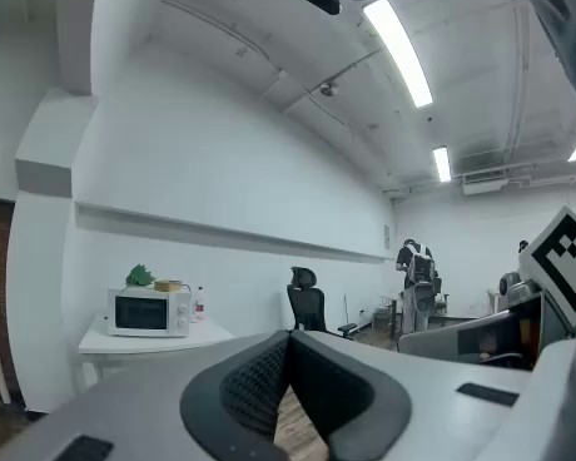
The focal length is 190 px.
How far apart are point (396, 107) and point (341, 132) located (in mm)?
841

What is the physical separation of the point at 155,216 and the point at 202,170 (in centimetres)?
51.2

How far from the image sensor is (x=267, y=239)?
77.24 inches

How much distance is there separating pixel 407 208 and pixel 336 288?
10.123 ft

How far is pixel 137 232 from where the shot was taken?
1.174m

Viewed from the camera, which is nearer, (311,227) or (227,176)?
(227,176)

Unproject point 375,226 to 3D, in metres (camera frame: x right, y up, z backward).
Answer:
(1.687, 0.097, -3.472)

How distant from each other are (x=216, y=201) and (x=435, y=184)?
176.10 inches

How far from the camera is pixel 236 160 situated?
164.9 centimetres

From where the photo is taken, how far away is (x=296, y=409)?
118.7cm

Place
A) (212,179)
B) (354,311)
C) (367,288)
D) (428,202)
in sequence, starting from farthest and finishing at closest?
1. (428,202)
2. (367,288)
3. (354,311)
4. (212,179)

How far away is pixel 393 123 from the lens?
2390mm

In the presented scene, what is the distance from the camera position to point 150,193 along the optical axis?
1145 millimetres

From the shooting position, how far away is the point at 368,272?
10.899ft

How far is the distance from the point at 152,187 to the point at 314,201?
1.746m

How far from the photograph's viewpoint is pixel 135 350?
0.624 meters

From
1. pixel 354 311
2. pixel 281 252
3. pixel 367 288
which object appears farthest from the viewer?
pixel 367 288

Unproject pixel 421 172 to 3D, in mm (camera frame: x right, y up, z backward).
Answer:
(2785, 1254, -3415)

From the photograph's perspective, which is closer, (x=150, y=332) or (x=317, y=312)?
(x=150, y=332)

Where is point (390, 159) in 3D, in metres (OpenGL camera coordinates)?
(1.906, 1.348, -3.201)

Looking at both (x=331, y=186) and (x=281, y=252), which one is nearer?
(x=281, y=252)

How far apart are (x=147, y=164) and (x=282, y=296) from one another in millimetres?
1748

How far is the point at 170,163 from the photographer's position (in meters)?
1.259
